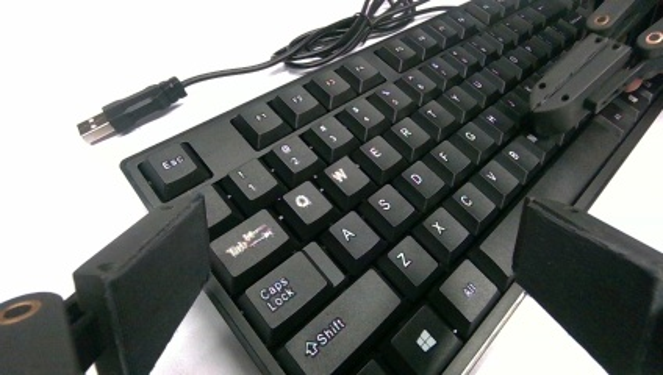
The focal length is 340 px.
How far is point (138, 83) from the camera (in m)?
0.167
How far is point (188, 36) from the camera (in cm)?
19.2
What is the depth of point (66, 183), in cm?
13.3
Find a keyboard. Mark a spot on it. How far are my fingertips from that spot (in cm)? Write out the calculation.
Where the fingertips would meet: at (360, 209), depth ≈ 11.4 cm
Keyboard: at (365, 175), depth ≈ 13.0 cm
Ahead = object depth - fingertip depth = 13.0 - 11.4 = 1.6 cm
Right of the fingertips ≈ 0.3 cm
Down from the fingertips ≈ -1.2 cm
Straight-line distance = sqrt(ahead^2 + right^2 + down^2) = sqrt(1.6^2 + 0.3^2 + (-1.2)^2) = 2.0 cm
